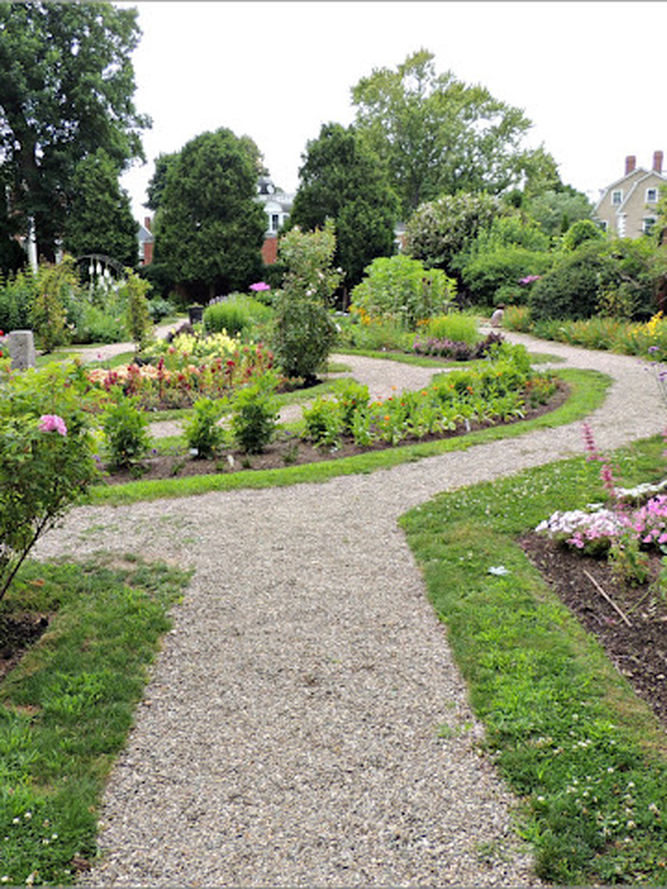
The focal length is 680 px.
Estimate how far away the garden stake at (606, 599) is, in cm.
375.8
